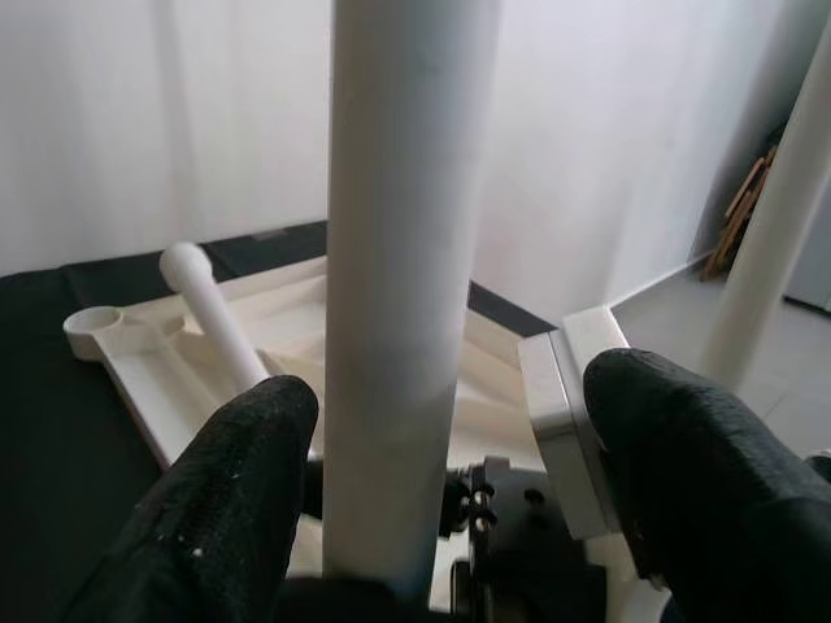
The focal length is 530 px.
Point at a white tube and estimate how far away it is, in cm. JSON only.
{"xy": [413, 59], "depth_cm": 7.5}
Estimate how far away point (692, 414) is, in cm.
7.1
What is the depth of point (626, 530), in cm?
10.0
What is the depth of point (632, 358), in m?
0.095
